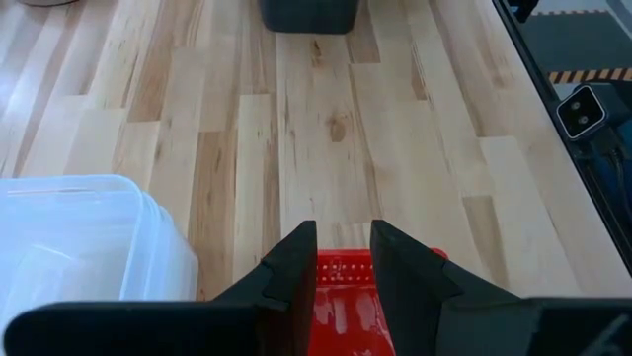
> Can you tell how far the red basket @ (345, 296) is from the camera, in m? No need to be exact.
0.27 metres
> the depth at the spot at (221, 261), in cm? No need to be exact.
29 centimetres
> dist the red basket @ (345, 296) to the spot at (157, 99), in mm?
303 millimetres
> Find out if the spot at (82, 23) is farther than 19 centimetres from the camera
yep
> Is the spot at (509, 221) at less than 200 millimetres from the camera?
nope
